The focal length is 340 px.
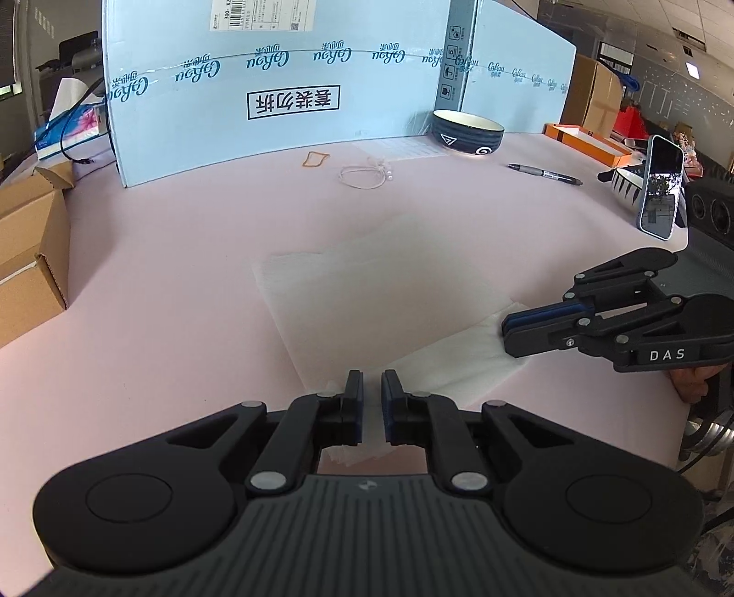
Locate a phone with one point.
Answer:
[661, 188]

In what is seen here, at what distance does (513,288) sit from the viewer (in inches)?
9.69

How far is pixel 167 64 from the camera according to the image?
27.0 centimetres

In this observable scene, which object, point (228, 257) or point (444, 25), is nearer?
point (228, 257)

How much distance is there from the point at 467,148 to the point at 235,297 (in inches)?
15.59

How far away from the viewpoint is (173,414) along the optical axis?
0.485 feet

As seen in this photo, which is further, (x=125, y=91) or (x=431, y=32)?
(x=431, y=32)

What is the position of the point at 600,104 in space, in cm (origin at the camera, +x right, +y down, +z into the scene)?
(83.0, -69.4, 87.1)

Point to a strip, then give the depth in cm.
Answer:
[454,354], 19.6 cm

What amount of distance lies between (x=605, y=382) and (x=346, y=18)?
1.591 feet

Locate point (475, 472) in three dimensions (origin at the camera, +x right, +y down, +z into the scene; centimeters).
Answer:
(2.2, 3.5, 6.1)

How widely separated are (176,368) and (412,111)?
500mm

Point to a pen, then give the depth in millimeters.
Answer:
(546,173), 456 millimeters

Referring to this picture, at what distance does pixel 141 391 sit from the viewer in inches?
6.04

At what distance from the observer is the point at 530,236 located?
31.0 centimetres

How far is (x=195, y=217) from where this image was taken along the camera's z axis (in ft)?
0.94

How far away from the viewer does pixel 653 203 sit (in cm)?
35.9

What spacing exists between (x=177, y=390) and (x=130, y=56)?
0.36 meters

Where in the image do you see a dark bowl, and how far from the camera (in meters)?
[468, 133], 0.434 meters

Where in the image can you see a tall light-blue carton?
[285,83]

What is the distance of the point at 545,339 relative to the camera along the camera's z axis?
0.583 feet

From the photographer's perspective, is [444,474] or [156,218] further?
[156,218]

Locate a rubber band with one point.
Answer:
[317, 159]
